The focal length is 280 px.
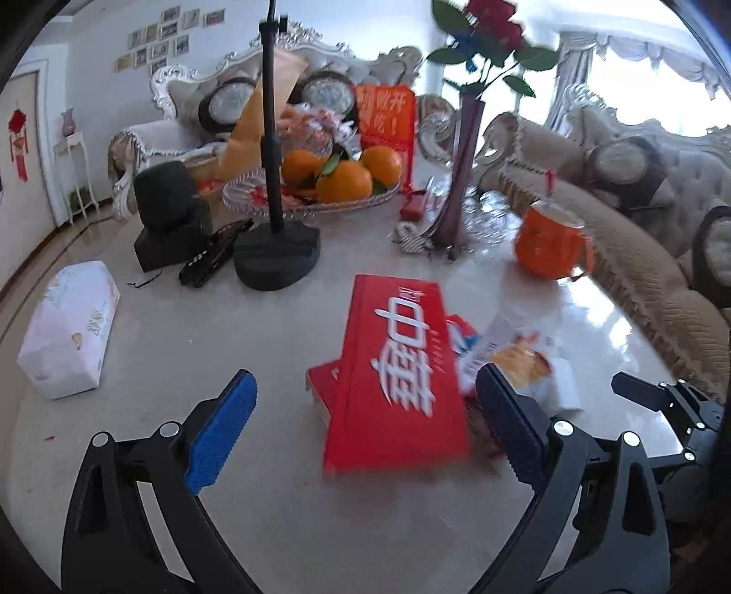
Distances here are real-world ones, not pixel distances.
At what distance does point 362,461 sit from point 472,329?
0.122 meters

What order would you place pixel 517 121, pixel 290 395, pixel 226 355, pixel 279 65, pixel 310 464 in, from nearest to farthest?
pixel 310 464
pixel 290 395
pixel 226 355
pixel 279 65
pixel 517 121

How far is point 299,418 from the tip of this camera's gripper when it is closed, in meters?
0.072

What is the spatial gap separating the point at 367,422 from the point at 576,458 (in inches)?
2.69

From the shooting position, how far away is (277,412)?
0.558 ft

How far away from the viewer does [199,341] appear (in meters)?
0.211

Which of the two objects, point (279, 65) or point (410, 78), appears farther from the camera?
point (410, 78)

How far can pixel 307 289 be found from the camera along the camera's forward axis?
0.892ft

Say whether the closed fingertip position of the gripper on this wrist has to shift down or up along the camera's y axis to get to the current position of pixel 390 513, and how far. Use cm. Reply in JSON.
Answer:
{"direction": "down", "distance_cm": 8.5}

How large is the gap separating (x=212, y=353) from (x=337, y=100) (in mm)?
1492

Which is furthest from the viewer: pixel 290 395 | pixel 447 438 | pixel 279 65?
pixel 279 65

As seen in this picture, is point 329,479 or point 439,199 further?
point 439,199

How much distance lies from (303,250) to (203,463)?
25.2 cm

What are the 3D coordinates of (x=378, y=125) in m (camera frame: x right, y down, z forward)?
(0.025, -0.314, 0.447)

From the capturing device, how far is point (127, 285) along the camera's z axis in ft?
0.849

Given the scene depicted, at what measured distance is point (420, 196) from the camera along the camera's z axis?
461 mm

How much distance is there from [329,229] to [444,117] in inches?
40.08

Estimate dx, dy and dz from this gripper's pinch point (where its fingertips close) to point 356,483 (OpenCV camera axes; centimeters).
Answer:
(-0.5, 7.2, 0.6)

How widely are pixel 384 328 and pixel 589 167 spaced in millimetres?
1487

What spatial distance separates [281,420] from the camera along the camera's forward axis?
0.544 feet

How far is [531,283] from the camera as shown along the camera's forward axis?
302mm

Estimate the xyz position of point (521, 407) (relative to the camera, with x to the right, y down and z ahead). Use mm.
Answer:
(50, 36, 76)

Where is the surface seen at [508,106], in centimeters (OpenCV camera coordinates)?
(146.5, -195.7, 210.5)

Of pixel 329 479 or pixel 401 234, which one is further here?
pixel 401 234

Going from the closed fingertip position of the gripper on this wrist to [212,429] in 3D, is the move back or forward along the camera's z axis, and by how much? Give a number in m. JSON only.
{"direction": "back", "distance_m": 0.061}

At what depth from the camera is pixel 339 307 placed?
25.4 cm

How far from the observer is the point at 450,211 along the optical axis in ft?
1.035
